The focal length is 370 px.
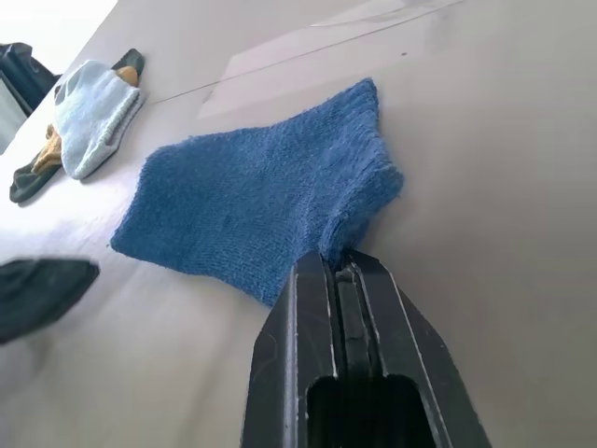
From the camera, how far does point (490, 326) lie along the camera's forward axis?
0.088 m

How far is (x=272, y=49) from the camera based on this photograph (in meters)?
0.237

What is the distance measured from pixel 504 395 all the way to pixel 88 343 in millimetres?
179

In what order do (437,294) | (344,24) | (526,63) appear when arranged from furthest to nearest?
(344,24) → (526,63) → (437,294)

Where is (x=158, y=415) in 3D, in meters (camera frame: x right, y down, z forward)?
(-0.049, 0.069, 0.131)

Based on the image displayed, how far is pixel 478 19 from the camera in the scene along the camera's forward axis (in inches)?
5.88

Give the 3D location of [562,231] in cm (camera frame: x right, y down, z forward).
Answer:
(6.8, 0.2, 9.2)

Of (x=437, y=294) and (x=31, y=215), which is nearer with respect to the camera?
(x=437, y=294)

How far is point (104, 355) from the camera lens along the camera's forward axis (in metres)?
0.168

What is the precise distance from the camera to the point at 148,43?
418 mm

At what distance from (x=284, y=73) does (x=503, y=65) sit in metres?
0.120

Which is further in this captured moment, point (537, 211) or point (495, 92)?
point (495, 92)

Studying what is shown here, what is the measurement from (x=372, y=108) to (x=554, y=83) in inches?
2.32

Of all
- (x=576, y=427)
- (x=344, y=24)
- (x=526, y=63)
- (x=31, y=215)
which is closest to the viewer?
(x=576, y=427)

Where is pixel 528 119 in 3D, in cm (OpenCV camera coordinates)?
(7.4, -3.3, 11.3)

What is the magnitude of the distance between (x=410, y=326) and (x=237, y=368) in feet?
0.245

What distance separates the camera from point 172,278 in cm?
16.5

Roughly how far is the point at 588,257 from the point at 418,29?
12.7cm

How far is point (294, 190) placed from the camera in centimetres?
13.3

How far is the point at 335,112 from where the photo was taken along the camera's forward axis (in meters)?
0.151

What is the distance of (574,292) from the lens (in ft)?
0.275

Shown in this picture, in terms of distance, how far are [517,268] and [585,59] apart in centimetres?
7.6

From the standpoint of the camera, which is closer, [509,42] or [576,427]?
[576,427]
